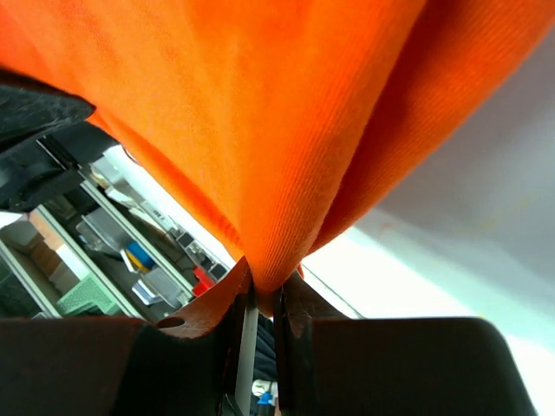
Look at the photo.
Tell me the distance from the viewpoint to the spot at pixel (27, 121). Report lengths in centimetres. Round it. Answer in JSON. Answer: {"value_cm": 17}
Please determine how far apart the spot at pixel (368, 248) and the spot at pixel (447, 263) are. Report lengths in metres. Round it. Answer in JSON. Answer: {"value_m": 0.04}
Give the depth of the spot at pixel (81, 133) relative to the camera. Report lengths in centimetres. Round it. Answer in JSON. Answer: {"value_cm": 37}
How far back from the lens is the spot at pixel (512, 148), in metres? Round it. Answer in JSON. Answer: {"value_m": 0.08}
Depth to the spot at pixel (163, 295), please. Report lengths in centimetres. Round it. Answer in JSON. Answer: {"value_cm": 198}
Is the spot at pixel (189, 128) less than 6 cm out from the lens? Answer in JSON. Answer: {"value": false}
